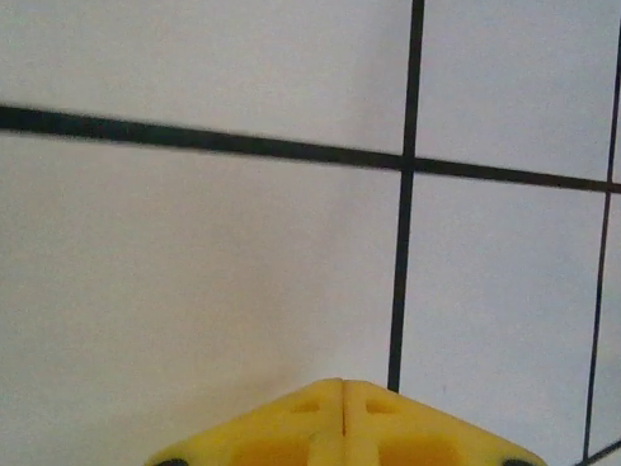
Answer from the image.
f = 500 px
Comparing the surface at (390, 84) with the white tiled table at (180, 29), the nearer to the camera is the white tiled table at (180, 29).
Between the white tiled table at (180, 29) and the surface at (555, 92), the distance is 0.11 metres.
As for the surface at (569, 395) and the surface at (484, 304), the farther away is the surface at (569, 395).
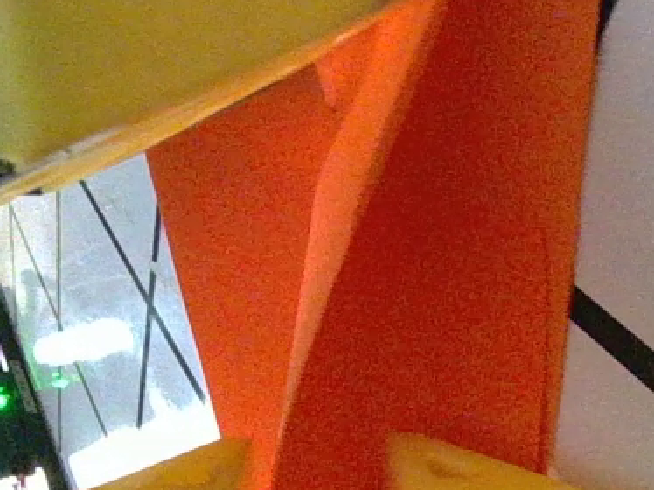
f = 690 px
Comparing the surface at (6, 298) with the paper at (441, 224), the nearer to the camera is the paper at (441, 224).
Between the paper at (441, 224) and the surface at (268, 266), the distance is 0.04 metres.
As for the surface at (4, 441) and the surface at (326, 338), the farther away is the surface at (4, 441).
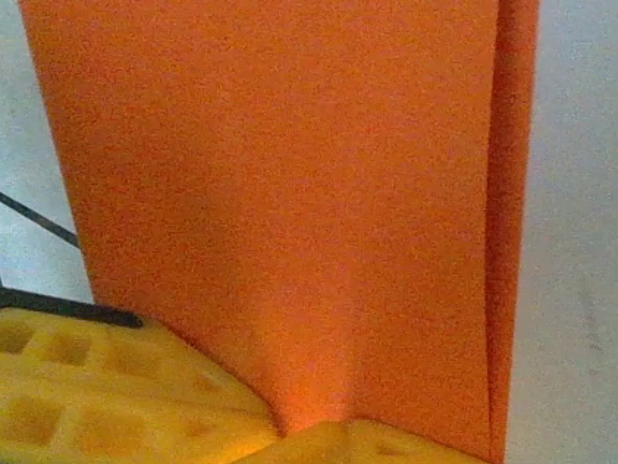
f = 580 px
Comparing the paper at (284, 128) with the surface at (147, 219), the nearer to the camera is the paper at (284, 128).
Between the paper at (284, 128) and the surface at (382, 406), the distance is 0.04 metres.
As for the surface at (348, 307) and the surface at (162, 216), the farther away is the surface at (162, 216).
